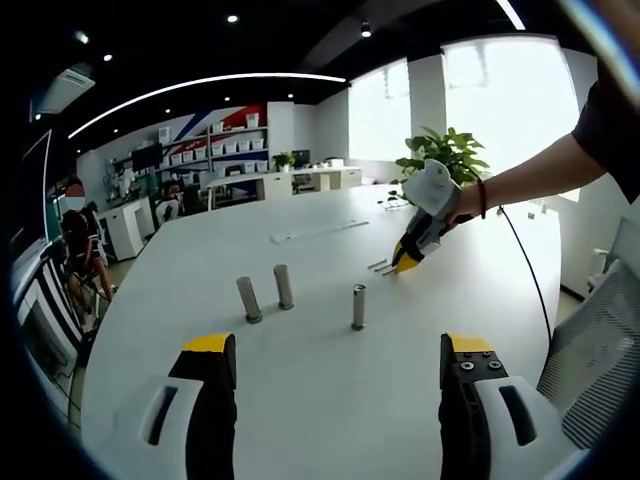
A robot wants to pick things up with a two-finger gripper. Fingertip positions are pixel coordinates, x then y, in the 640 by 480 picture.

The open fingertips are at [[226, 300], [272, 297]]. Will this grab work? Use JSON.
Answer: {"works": true}

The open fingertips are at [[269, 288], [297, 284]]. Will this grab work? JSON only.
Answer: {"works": true}

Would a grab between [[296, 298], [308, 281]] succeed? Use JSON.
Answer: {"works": false, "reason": "misses"}

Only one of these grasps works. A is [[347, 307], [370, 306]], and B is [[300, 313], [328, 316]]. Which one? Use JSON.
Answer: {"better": "A", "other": "misses"}

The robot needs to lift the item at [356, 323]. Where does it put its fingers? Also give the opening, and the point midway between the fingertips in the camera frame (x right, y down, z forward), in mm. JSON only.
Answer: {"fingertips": [[344, 306], [373, 307]], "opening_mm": 35, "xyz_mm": [32, 77, 248]}

